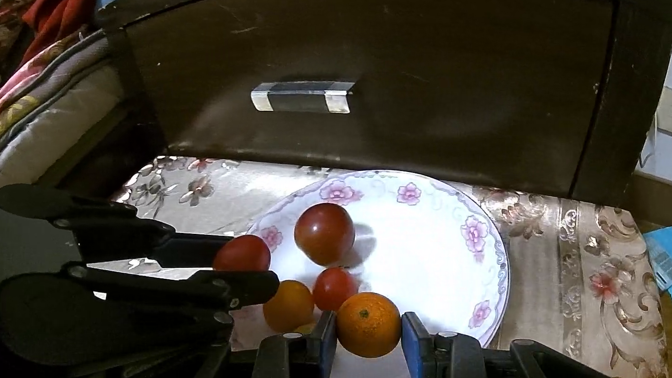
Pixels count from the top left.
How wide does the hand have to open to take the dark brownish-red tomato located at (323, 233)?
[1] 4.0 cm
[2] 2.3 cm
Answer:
1
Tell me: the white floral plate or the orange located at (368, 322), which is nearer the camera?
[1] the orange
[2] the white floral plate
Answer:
1
